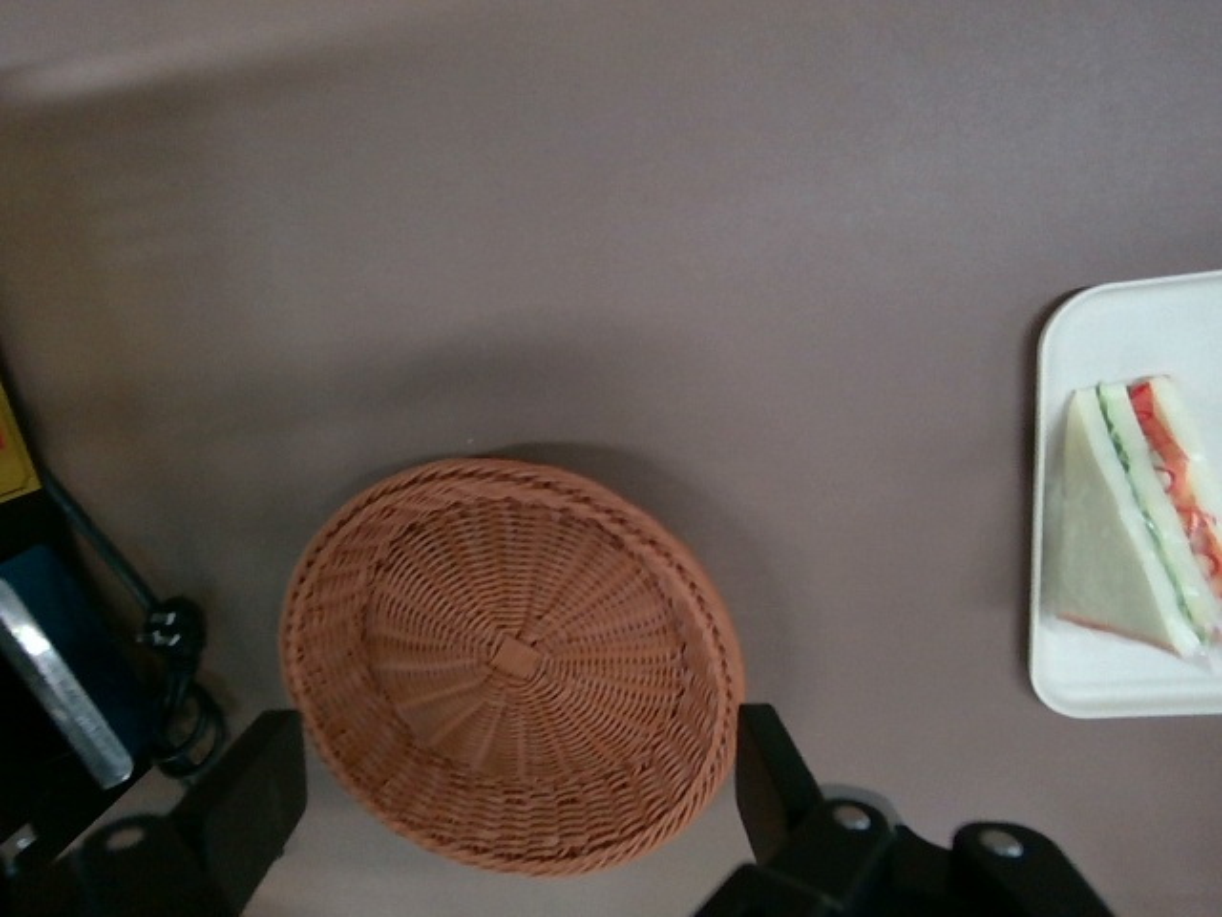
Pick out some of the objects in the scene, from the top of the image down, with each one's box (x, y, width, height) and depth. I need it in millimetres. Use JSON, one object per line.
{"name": "white rectangular tray", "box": [1029, 271, 193, 447], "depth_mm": 394}
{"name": "sandwich", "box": [1052, 376, 170, 281], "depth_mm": 362}
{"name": "brown wicker basket", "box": [281, 458, 464, 417], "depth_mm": 493}

